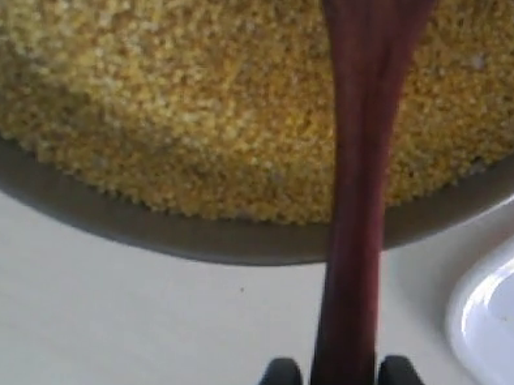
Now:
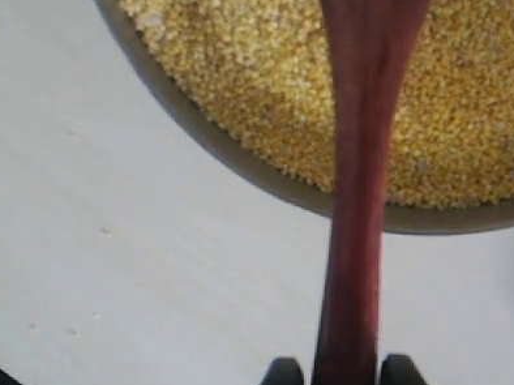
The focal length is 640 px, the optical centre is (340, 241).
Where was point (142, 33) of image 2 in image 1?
out of view
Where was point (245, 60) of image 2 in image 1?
[28, 52]
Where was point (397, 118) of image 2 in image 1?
[240, 124]
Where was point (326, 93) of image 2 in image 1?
[145, 95]
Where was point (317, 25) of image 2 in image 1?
[127, 5]
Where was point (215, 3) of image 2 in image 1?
out of view
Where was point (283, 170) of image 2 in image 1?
[99, 187]
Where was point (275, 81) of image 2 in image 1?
[74, 79]
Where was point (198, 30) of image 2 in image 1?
out of view
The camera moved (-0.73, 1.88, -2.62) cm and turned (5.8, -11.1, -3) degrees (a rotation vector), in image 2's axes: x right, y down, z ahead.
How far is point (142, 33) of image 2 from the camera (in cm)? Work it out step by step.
Match in image 1: out of view, so can't triangulate
Depth: about 14.5 cm
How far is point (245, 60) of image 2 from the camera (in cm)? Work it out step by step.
Match in image 1: (28, 52)
Lens distortion: small
With the camera's turn undone = (28, 52) rotated by (-5.8, 11.1, 3) degrees = (183, 120)
Disparity in x = 183 - 245 = -62 px
Pixels from centre = 183 - 340 = -157 px
Depth = (focal length * move right - pixels from centre * move ahead) / disparity = (640 * (-0.73) - (-157) * (-2.62)) / (-62) = (-467.2 - 411.34) / (-62) = -878.54 / (-62) = 14.2 cm
